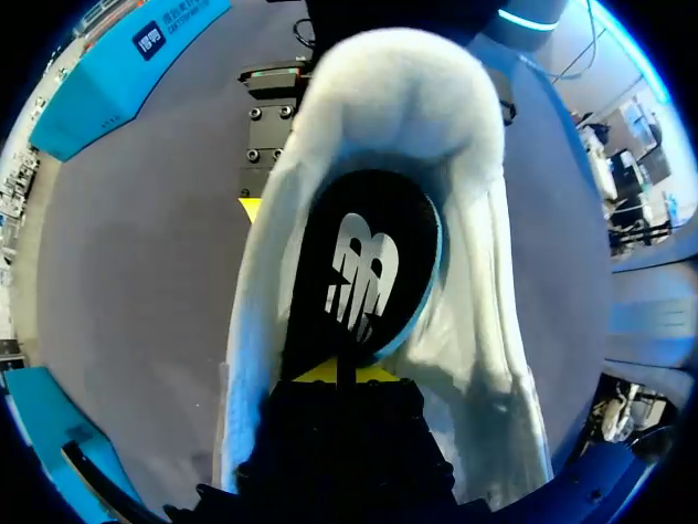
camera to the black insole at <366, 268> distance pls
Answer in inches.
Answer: 4.0 in
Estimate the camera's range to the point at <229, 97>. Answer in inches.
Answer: 6.2 in
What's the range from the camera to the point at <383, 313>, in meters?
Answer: 0.101 m
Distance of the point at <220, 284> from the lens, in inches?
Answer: 5.4 in
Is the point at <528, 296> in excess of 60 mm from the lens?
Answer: yes
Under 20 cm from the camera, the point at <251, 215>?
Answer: yes
